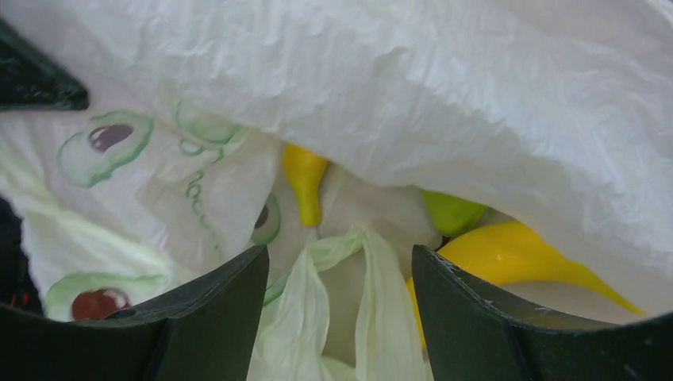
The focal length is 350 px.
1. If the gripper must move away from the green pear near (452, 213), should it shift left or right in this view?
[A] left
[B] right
A
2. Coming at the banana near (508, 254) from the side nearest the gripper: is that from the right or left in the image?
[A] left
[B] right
A
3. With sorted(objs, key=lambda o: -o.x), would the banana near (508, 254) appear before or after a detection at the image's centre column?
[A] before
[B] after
A
